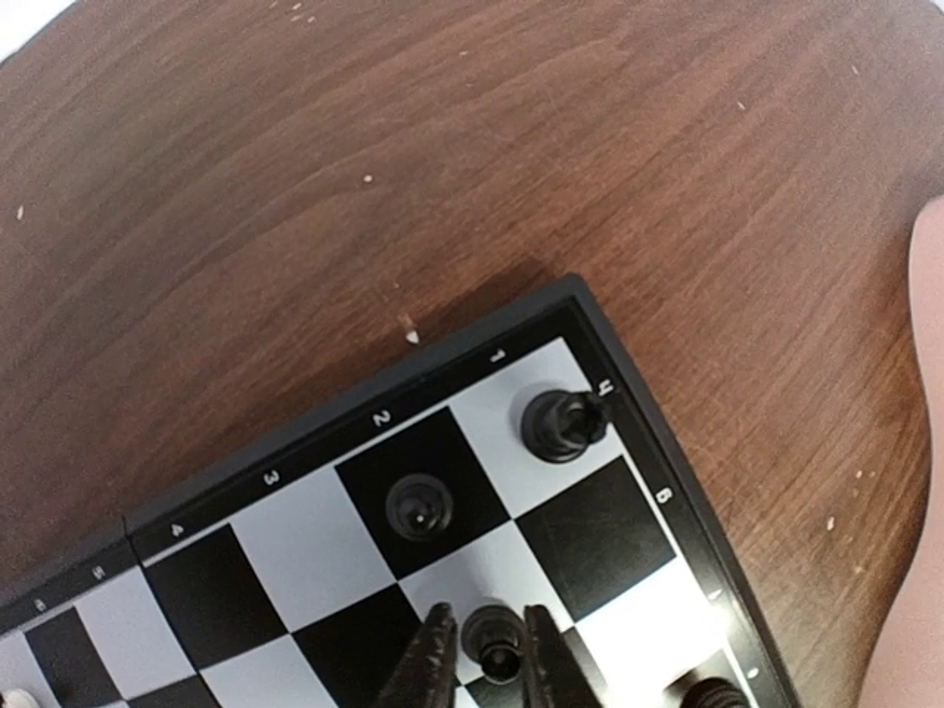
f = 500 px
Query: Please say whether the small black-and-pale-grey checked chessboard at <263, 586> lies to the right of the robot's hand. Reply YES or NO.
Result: NO.
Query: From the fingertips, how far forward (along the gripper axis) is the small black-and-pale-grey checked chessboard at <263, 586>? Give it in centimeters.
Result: The small black-and-pale-grey checked chessboard at <263, 586>: 1.1 cm.
